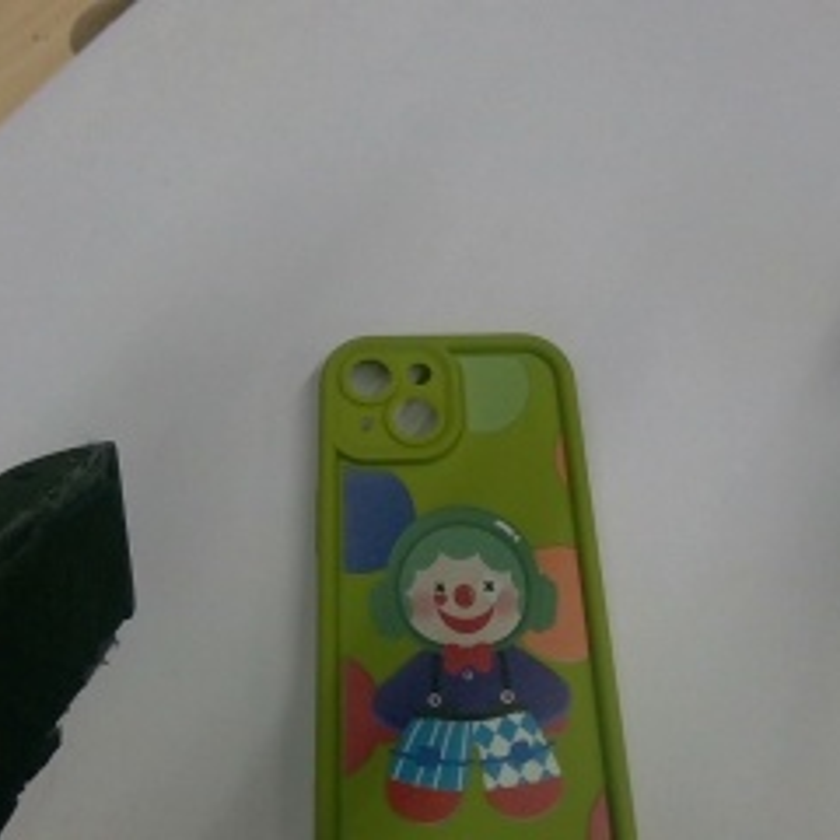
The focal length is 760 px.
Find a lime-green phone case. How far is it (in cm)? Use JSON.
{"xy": [470, 712], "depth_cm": 18.8}
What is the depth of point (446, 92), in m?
0.283
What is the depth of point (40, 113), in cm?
27.3
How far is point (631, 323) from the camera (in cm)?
24.7
